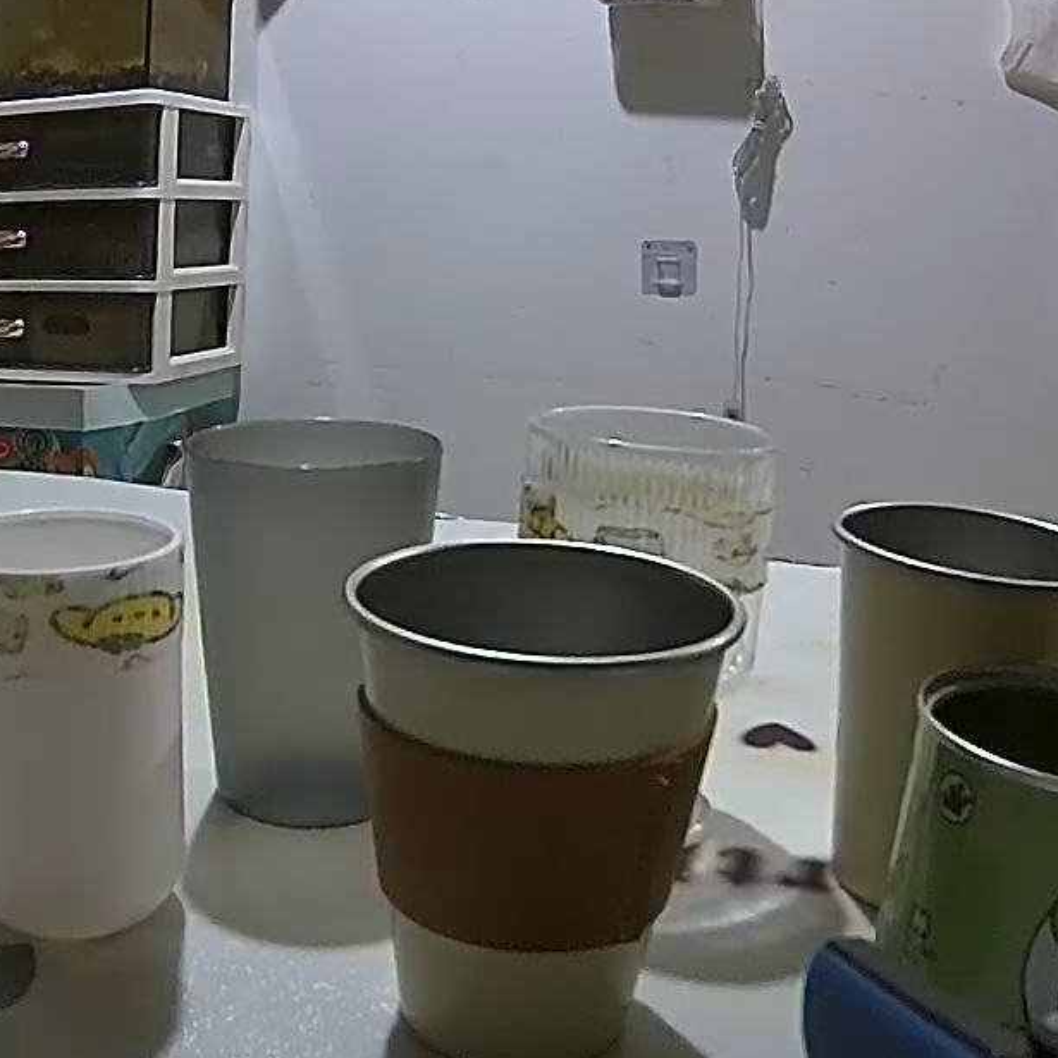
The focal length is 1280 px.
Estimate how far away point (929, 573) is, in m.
0.30
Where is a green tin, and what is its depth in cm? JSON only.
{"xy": [1043, 843], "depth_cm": 23.9}
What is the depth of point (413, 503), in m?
0.36
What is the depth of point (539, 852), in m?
0.25
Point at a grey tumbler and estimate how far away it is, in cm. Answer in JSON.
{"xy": [308, 620], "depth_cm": 36.1}
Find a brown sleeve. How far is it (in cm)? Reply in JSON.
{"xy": [535, 797], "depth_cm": 24.5}
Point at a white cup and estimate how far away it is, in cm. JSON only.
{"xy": [61, 723], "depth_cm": 29.2}
